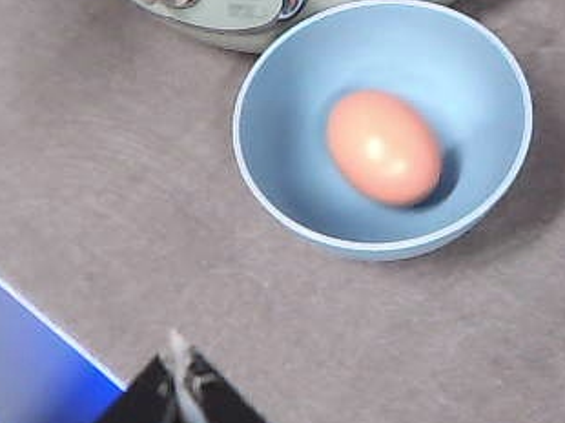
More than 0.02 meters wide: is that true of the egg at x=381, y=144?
yep
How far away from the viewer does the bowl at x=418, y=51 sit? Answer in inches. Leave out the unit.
14.6
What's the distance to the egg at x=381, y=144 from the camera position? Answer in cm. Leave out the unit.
35.2
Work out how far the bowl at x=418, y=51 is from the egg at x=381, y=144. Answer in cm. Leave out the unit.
5.2
